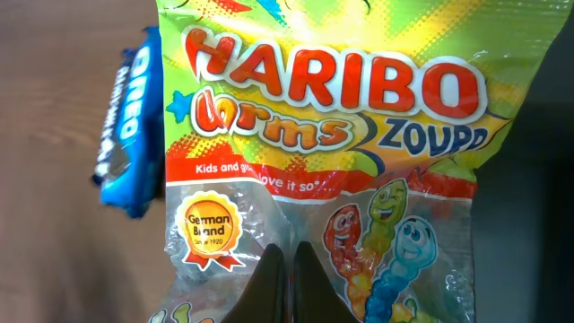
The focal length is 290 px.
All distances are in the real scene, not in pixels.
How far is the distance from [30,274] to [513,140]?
1.616ft

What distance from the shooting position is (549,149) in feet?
0.57

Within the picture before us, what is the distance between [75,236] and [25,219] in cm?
9.6

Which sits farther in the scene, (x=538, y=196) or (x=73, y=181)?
(x=73, y=181)

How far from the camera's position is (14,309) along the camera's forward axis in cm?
34.2

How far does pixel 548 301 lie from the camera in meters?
0.17

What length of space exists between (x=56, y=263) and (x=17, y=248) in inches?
2.97

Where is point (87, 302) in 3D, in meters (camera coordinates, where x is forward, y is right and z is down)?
(0.302, -0.206, 0.149)

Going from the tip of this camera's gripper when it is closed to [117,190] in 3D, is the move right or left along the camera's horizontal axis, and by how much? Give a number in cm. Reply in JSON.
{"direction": "left", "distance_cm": 14.7}

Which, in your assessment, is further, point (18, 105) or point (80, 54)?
point (18, 105)

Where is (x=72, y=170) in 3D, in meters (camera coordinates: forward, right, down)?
(0.337, -0.248, 0.011)

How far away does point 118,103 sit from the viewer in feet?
0.93

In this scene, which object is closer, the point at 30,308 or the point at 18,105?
the point at 30,308

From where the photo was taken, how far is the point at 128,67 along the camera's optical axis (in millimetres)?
287

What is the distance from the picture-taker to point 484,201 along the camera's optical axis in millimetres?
184

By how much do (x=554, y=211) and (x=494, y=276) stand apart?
5.2 cm

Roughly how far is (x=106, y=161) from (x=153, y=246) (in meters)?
0.10

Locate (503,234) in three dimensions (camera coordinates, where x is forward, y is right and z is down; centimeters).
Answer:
(17.9, 13.6, 4.6)

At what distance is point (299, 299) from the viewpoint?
63mm

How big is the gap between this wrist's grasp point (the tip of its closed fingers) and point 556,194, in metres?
0.18

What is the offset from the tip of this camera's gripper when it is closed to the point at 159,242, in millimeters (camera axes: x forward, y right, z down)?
(183, -120, 44)

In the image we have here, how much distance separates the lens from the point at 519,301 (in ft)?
0.56

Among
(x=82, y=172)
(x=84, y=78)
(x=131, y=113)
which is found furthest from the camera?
(x=84, y=78)

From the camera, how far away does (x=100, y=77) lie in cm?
34.0

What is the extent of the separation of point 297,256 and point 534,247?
17.4 centimetres

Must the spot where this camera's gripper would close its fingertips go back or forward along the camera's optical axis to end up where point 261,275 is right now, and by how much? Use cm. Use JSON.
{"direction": "back", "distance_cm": 2.2}

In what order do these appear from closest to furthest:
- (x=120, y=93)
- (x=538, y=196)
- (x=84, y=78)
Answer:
(x=538, y=196) < (x=120, y=93) < (x=84, y=78)
